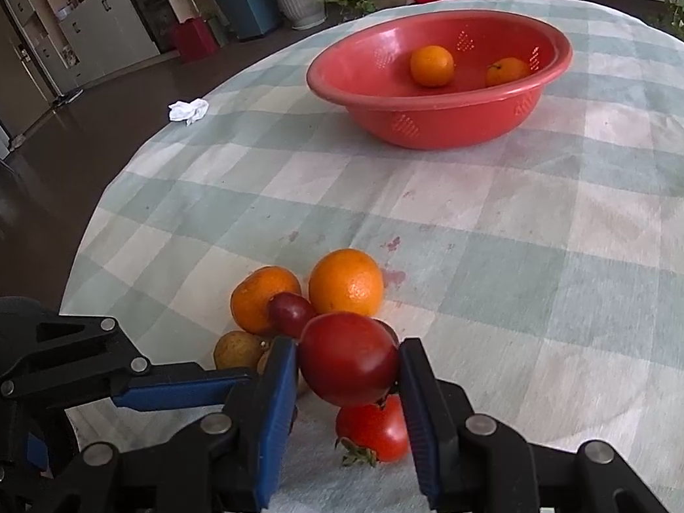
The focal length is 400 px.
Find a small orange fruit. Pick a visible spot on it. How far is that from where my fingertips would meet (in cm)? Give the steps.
Where the fingertips would meet: at (348, 358), depth ≈ 12.9 cm
Small orange fruit: at (345, 279), depth ≈ 17.9 cm
Ahead = object depth - fingertip depth = 17.9 - 12.9 = 5.0 cm
Right of the fingertips ≈ -0.1 cm
Down from the fingertips ≈ -2.3 cm
Total distance = √(ahead² + right² + down²) = √(5.0² + (-0.1)² + (-2.3)²) = 5.5 cm
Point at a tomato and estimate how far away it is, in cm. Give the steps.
Pixel: (349, 356)
Opposite edges: (348, 312), (348, 405)
Size in pixels = 405 - 312 = 93 px
Real size ≈ 2.8 cm
Depth = focal length × real size / size in pixels = 400 × 2.8 / 93 = 12.0 cm
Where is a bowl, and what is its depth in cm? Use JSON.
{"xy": [363, 72], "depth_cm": 32.5}
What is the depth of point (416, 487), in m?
0.133
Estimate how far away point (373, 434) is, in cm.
13.4
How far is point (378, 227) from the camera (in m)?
0.237
